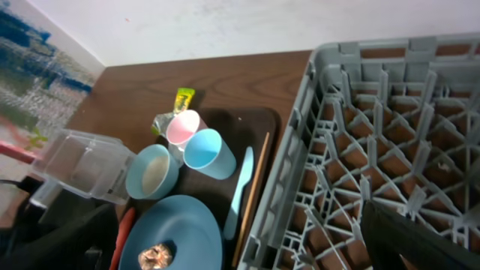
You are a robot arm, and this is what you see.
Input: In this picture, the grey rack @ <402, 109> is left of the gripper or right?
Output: right
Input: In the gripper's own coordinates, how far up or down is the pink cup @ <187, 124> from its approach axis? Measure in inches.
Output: down by 4.5 inches
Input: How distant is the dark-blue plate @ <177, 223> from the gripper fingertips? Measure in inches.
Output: 15.9 inches
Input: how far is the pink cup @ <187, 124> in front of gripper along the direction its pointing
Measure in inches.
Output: 15.0 inches
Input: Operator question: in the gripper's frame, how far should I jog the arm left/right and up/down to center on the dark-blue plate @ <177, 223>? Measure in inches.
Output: left by 4.5 inches and down by 10.7 inches
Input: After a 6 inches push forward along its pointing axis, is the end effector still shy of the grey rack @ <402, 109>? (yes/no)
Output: yes
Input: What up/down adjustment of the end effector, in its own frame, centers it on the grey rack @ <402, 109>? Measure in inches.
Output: down by 2.1 inches
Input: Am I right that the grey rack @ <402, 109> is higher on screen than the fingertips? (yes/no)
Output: yes
